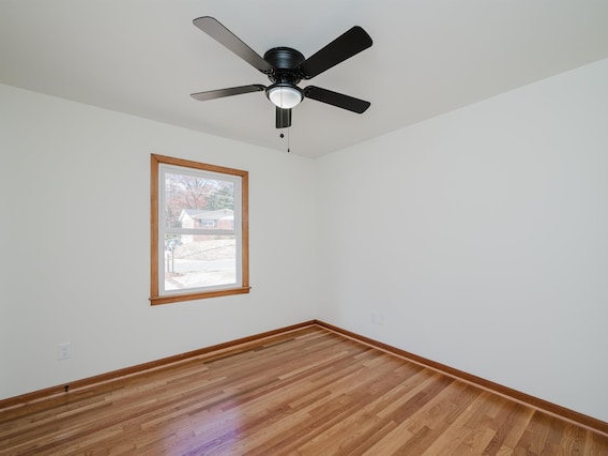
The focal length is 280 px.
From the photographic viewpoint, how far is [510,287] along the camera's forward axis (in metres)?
2.21

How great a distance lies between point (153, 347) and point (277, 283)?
5.17ft

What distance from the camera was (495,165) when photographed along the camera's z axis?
2.33 metres

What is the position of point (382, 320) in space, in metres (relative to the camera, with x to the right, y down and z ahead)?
(0.95, 1.11, 3.24)

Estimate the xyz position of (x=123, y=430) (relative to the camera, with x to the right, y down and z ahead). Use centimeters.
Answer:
(-124, 140, 198)

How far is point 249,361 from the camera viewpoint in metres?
3.01

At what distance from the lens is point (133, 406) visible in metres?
2.27

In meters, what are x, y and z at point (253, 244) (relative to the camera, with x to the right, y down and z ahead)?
(-0.66, 0.22, 3.66)

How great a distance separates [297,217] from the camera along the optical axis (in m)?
4.10

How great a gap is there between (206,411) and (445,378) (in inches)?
83.9

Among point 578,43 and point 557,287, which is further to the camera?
point 557,287

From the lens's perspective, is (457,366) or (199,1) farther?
(457,366)

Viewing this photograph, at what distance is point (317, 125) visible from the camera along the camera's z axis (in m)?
3.01

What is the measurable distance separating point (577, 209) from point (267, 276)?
10.5 ft

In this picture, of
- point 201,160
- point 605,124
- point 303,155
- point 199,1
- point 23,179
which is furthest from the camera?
point 303,155

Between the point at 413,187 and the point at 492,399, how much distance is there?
2036mm

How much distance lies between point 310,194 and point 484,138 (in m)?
2.42

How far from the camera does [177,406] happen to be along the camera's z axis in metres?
2.24

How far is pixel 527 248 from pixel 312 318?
115 inches

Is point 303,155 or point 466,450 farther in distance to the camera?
point 303,155

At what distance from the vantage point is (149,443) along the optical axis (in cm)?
184

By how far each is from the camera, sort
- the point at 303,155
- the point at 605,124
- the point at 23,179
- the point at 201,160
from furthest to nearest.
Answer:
1. the point at 303,155
2. the point at 201,160
3. the point at 23,179
4. the point at 605,124

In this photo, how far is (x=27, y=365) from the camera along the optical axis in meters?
2.37
